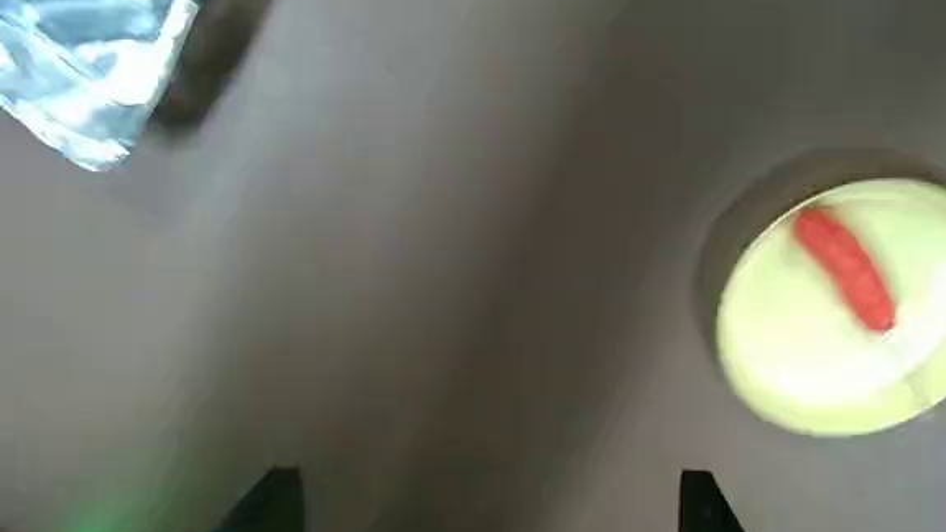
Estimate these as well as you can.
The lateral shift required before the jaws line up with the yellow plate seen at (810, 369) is 20 centimetres right.
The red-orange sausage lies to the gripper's right.
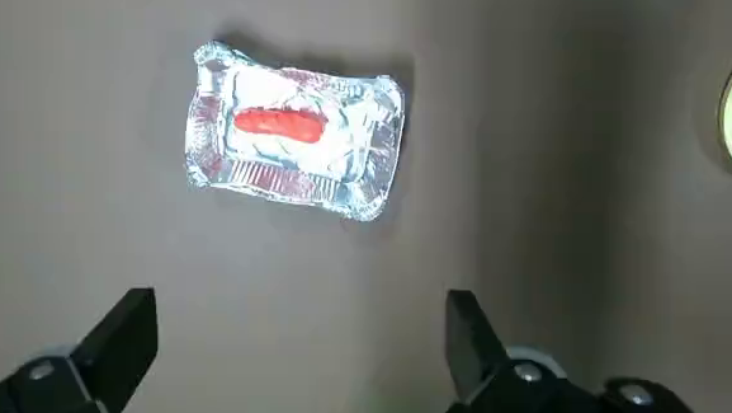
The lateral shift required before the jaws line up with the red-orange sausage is 3 centimetres left.
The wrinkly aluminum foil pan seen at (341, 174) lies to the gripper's right.
